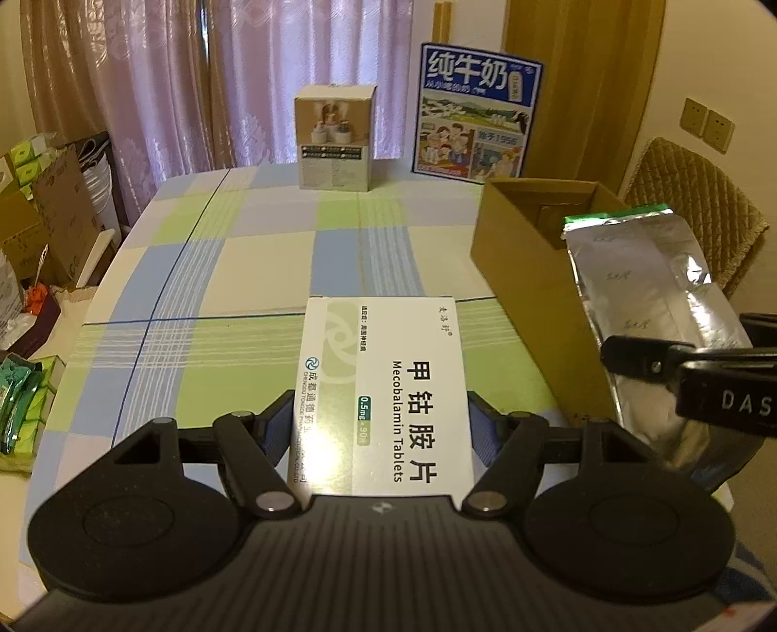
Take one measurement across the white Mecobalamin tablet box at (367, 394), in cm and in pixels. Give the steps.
True span ~ 6.8 cm
Edge pixels: (295, 390), (466, 401)
Apparent span = sqrt((466 - 295)**2 + (401 - 390)**2) = 171 px
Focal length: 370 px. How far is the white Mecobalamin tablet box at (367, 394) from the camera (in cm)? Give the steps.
Depth = focal length * true span / apparent span = 370 * 6.8 / 171 = 14.7 cm
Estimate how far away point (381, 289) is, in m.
0.47
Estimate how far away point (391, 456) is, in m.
0.12
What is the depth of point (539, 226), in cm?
50.6
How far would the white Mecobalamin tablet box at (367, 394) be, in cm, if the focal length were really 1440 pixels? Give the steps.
Depth = focal length * true span / apparent span = 1440 * 6.8 / 171 = 57.3 cm
